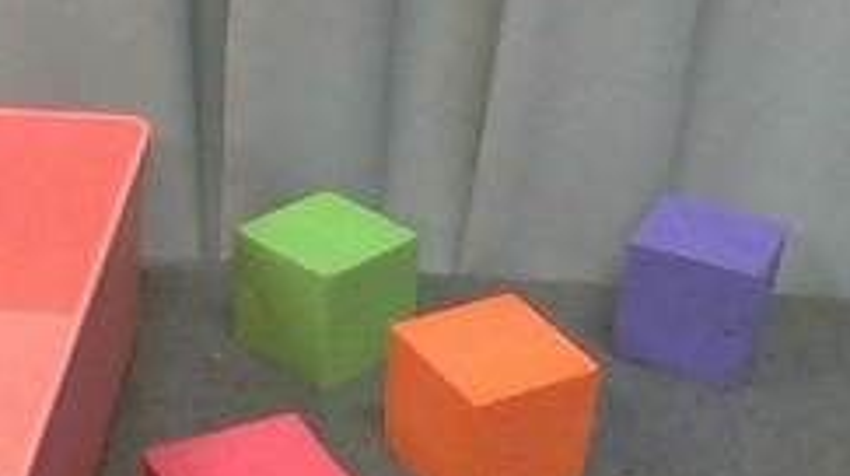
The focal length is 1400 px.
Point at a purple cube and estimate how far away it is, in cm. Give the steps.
Pixel: (704, 260)
Edges: (673, 374), (717, 208)
Size in pixels = sqrt((717 - 673)**2 + (374 - 208)**2) = 172 px
Physical size ~ 8.1 cm
Depth = focal length * physical size / size in pixels = 1400 * 8.1 / 172 = 65.9 cm
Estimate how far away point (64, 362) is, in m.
0.457
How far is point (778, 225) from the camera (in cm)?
65.8
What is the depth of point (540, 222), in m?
0.722
